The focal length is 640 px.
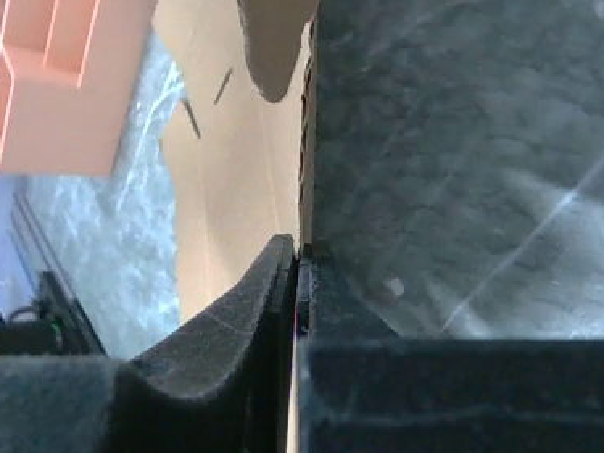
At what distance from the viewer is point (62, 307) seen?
631 mm

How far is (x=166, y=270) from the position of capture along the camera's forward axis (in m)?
0.450

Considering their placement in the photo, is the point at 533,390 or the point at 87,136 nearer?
the point at 533,390

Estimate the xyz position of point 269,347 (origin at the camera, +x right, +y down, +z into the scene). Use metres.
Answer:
(-0.004, 0.017, 0.092)

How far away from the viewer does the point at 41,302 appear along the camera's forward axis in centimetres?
66.5

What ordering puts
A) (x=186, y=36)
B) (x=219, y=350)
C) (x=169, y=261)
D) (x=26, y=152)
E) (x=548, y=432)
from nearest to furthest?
(x=548, y=432) < (x=219, y=350) < (x=186, y=36) < (x=169, y=261) < (x=26, y=152)

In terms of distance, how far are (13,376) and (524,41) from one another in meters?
0.212

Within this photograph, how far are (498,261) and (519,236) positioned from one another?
1.3 cm

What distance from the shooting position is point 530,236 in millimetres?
212

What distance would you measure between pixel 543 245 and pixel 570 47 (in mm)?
65

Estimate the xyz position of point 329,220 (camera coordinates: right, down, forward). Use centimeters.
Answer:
(1.3, -0.3, 30.0)

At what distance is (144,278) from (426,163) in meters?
0.294

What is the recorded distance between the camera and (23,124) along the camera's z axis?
478mm

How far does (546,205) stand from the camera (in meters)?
0.206

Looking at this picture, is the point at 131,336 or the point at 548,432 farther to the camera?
the point at 131,336

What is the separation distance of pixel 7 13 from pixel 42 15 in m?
0.025

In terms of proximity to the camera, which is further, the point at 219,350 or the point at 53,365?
the point at 219,350

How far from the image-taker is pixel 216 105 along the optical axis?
38.0 cm

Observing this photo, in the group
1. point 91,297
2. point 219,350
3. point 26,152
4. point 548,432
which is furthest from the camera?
point 91,297

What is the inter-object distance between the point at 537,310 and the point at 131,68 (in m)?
0.382

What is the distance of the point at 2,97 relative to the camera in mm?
517

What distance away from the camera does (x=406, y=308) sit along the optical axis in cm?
26.0

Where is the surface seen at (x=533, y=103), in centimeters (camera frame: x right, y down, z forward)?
(7.9, -4.1, 20.9)
